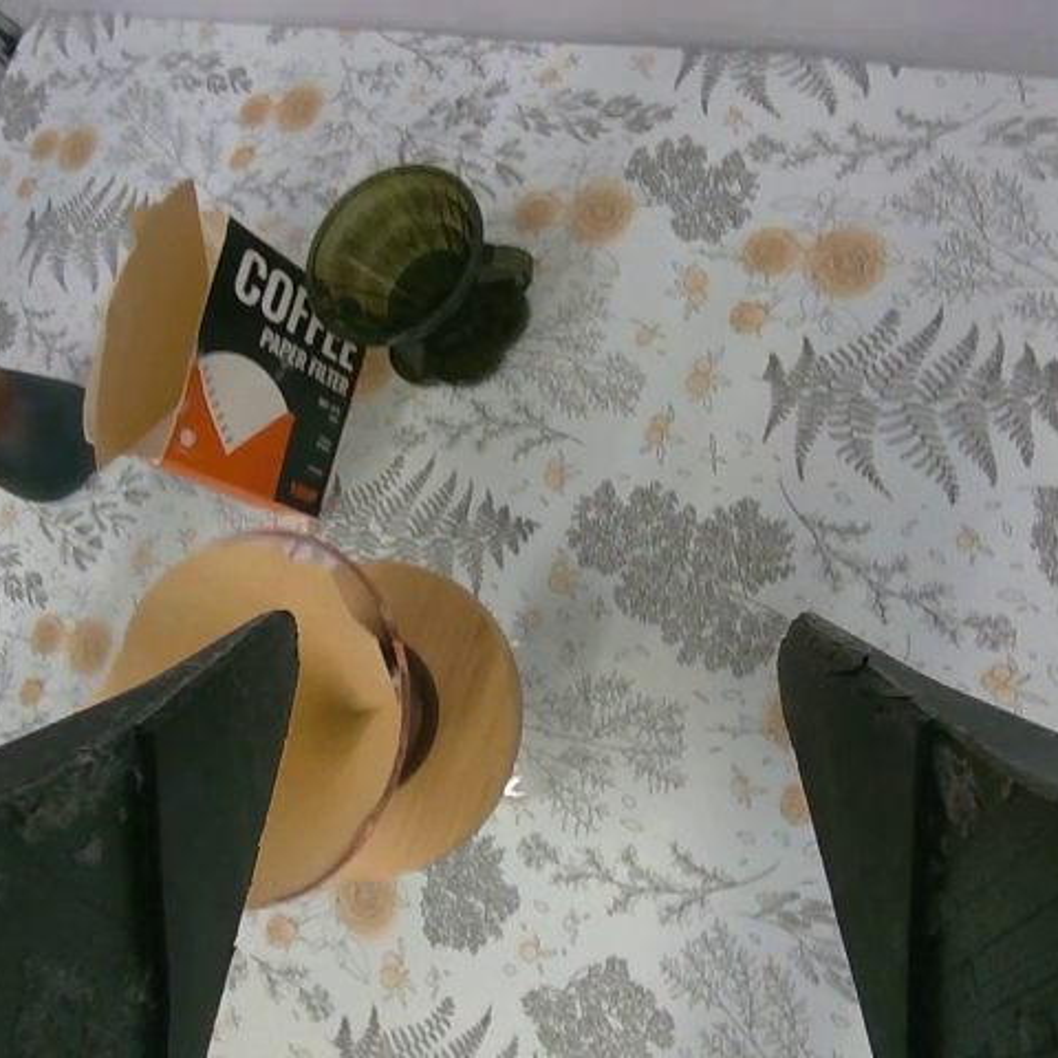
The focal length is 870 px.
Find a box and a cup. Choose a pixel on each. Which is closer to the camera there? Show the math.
Box: at (221, 384), depth ≈ 44.9 cm
Cup: at (406, 276), depth ≈ 51.3 cm
Depths: 44.9 < 51.3
Closer: box
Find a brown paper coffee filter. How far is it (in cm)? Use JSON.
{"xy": [347, 726], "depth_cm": 31.8}
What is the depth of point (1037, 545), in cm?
39.6
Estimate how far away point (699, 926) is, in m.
0.409
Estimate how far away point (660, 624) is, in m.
0.447
